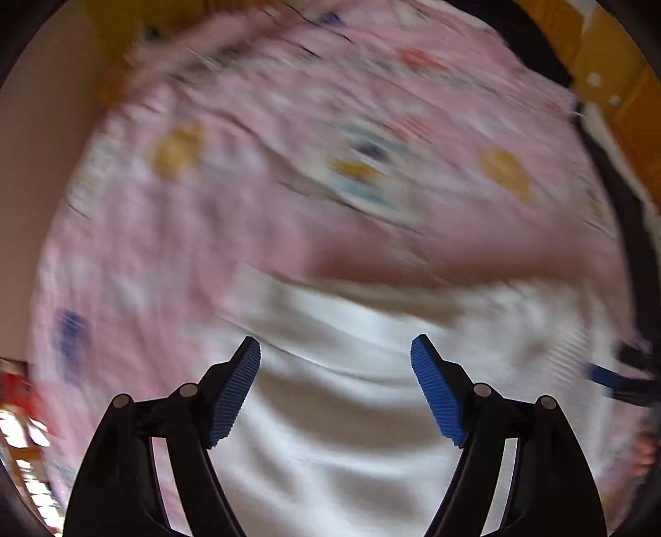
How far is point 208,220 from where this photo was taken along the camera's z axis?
0.271m

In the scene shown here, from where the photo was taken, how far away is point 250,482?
0.170m

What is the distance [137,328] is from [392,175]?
361mm

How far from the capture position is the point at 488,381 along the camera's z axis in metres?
0.206

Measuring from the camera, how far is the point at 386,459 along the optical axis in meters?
0.183

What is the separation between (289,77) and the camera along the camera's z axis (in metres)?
0.376

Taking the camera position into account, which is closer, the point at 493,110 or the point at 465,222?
the point at 465,222

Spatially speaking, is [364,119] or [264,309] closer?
[264,309]

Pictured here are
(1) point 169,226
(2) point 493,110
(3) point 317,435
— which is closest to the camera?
(3) point 317,435

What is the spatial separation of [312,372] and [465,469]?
0.593ft

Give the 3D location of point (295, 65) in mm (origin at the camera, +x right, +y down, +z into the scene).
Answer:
(-75, -427, 395)

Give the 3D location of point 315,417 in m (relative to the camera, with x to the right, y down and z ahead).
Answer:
(-0.015, 0.127, 0.197)

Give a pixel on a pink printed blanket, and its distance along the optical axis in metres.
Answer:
(248,215), 0.275 metres

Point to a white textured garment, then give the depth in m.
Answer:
(351, 417), 0.197 m

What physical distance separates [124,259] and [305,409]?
0.938 ft

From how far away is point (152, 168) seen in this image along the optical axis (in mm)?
298

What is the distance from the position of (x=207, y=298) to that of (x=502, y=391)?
0.328 metres

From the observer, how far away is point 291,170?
0.300 metres

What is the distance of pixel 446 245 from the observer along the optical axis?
0.267m
